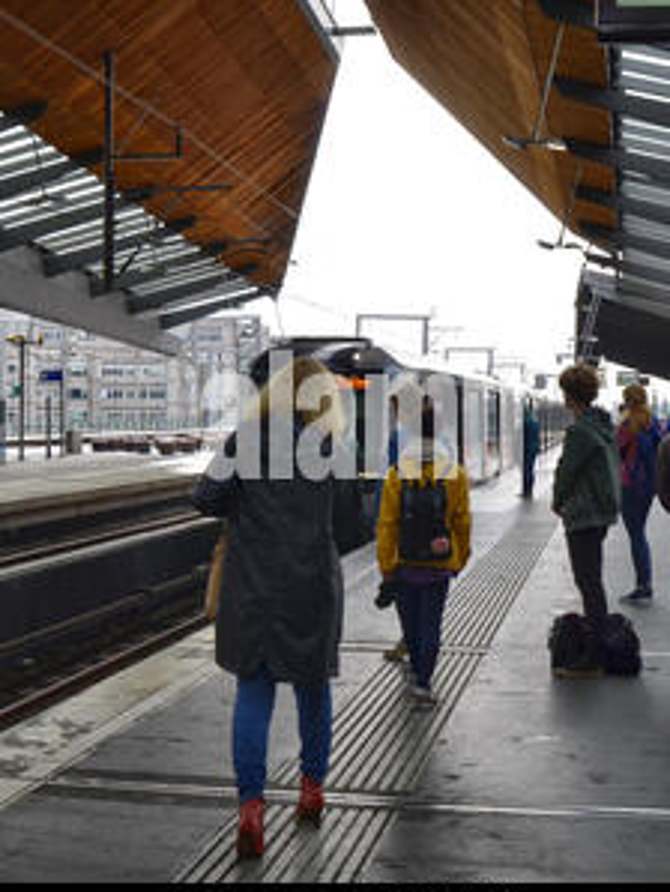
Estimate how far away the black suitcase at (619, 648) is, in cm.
662.9
